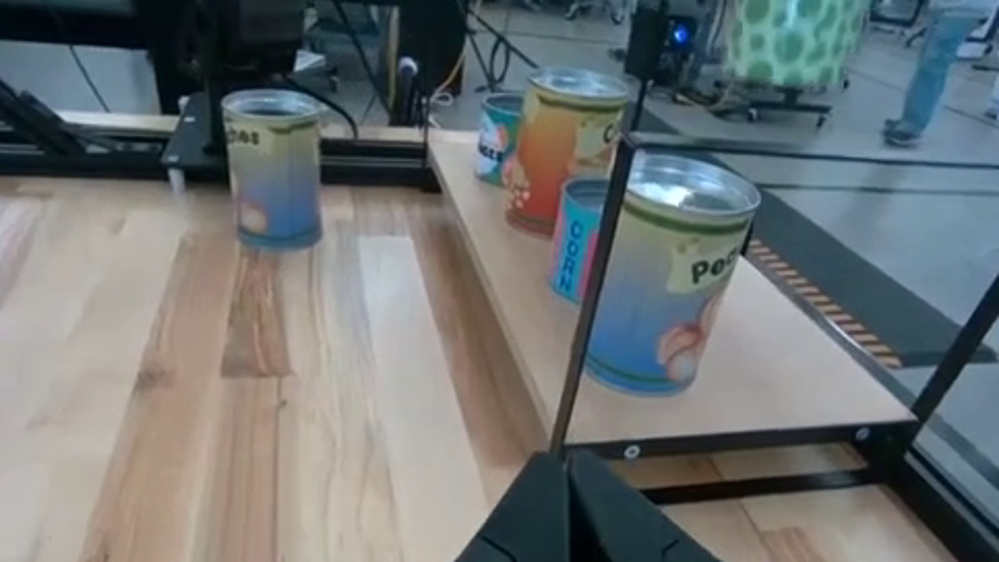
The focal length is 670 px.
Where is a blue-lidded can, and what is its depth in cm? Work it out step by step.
Location: (584, 191)
Edges: (562, 294), (587, 179)
Apparent span = √((587 - 562)² + (294 - 179)²) = 118 px
Physical span ≈ 7.1 cm
Depth = focal length × physical span / apparent span = 670 × 7.1 / 118 = 40.3 cm
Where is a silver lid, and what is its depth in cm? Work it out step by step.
Location: (578, 83)
Edges: (532, 75), (626, 90)
Apparent span = √((626 - 532)² + (90 - 75)²) = 95 px
Physical span ≈ 6.2 cm
Depth = focal length × physical span / apparent span = 670 × 6.2 / 95 = 43.7 cm
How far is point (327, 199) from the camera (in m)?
0.599
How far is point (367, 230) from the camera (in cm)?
55.7
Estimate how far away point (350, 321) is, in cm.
44.3
